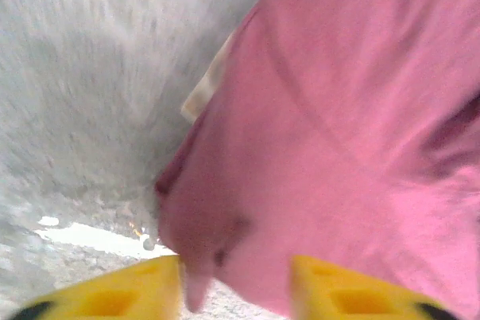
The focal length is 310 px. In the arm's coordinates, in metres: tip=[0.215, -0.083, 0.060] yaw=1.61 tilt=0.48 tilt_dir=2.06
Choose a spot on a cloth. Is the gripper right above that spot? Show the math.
Cloth: at (332, 148)
Going straight down, the gripper lands at: (187, 213)
Offset right in the picture ≈ 0.076 m
Offset up in the picture ≈ 0.021 m
Picture right, in the arm's axes = (cos(yaw), sin(yaw)) = (cos(1.61), sin(1.61)) = (-0.039, 0.999)
Picture up, in the arm's axes = (-sin(yaw), cos(yaw)) = (-0.999, -0.039)
Move = offset right × picture right + offset up × picture up = 0.076 × (-0.039, 0.999) + 0.021 × (-0.999, -0.039) = (-0.024, 0.075) m
Goal = tip + move = (0.215, -0.083) + (-0.024, 0.075) = (0.191, -0.008) m
Length of the move = √((-0.024)² + 0.075²) = 0.079 m
Lined up (within 0.02 m)? 0.079 ≥ 0.02, so no
